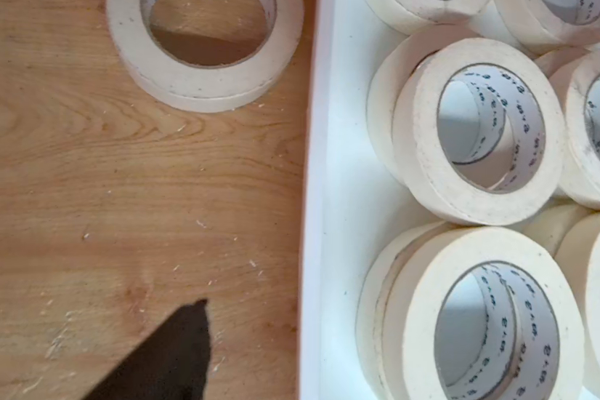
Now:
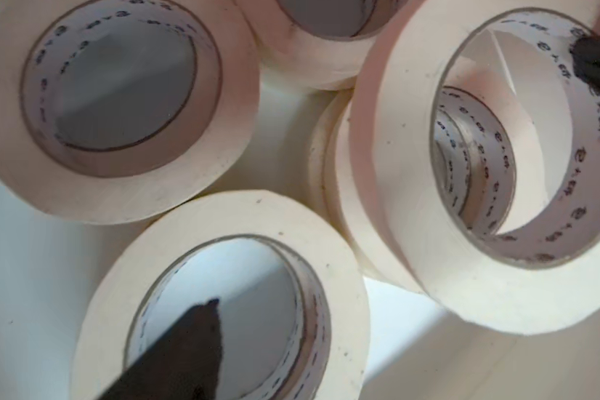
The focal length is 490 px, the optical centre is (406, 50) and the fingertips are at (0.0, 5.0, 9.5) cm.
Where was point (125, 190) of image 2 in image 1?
[473, 196]
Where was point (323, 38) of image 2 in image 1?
out of view
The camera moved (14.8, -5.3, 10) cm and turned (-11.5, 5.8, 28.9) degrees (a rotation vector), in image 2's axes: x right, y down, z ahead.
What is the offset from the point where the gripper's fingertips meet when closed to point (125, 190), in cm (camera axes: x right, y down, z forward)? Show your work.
In image 1: (473, 196)
Lens distortion: small
Without the rotation = (473, 196) rotated by (11.5, -5.8, -28.9) degrees = (459, 61)
Parallax in x = 459 - 125 = 334 px
Pixels from centre = 459 - 406 = 53 px
Depth = (focal length × move right - pixels from centre × move ahead) / parallax = (490 × 14.8 - 53 × 10) / 334 = (7252 - 530) / 334 = 6722 / 334 = 20.1 cm
Right of the camera ≈ -11.6 cm
Down from the camera ≈ 5.4 cm
From the fingertips = (right, down, depth) - fingertips = (-11.6, 5.4, 20.1) - (0.0, 5.0, 9.5) = (-11.6, 0.4, 10.6) cm
Would the fingertips close on that exact spot? no
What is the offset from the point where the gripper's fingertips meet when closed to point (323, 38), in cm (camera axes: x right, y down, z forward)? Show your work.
In image 1: out of view, so can't triangulate
Depth ≈ 25.2 cm
Right of the camera = (x - centre x) × depth / focal length = (323 - 406) × 25.2 / 490 = -4.3 cm
Down from the camera = (y - centre y) × depth / focal length = (38 - 50) × 25.2 / 490 = -0.6 cm
From the fingertips = (right, down, depth) - fingertips = (-4.3, -0.6, 25.2) - (0.0, 5.0, 9.5) = (-4.3, -5.6, 15.7) cm
Would the fingertips close on that exact spot? no
